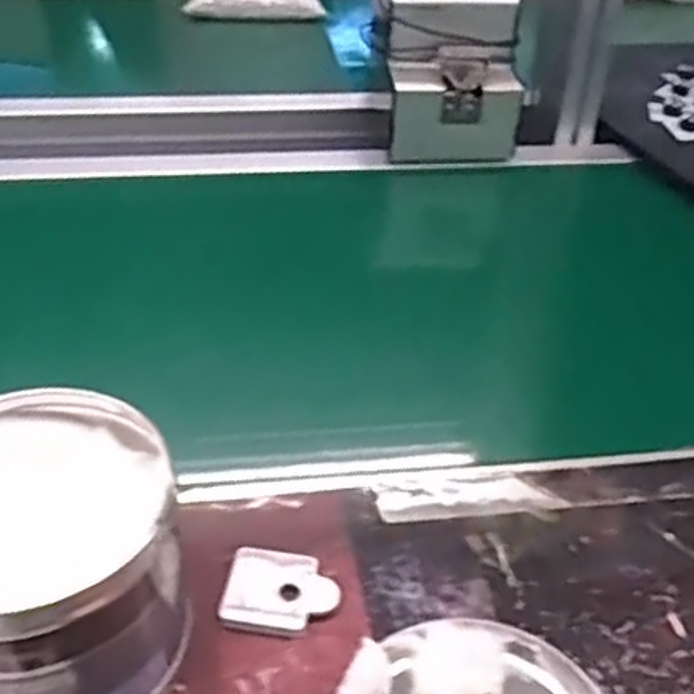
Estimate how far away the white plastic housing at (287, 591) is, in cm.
46.8
